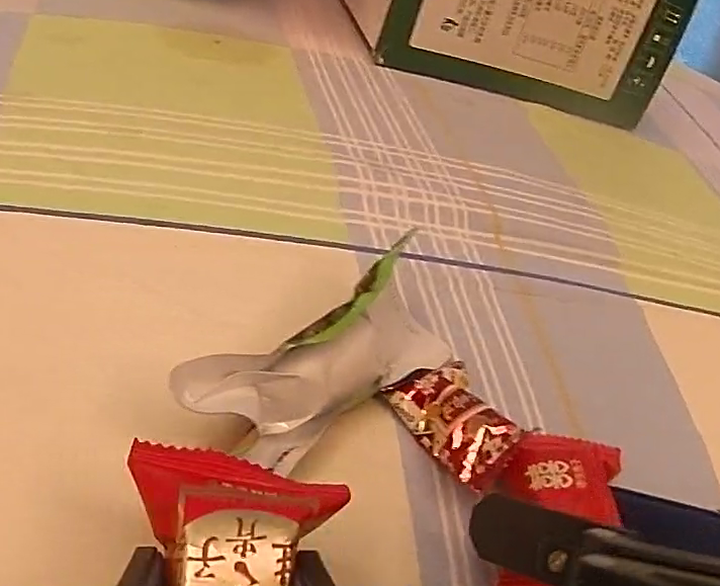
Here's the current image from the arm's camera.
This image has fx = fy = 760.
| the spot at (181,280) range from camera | 0.261m. |
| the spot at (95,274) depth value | 0.250m. |
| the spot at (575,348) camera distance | 0.309m. |
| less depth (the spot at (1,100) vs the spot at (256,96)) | The spot at (1,100). |
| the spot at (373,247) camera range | 0.311m. |
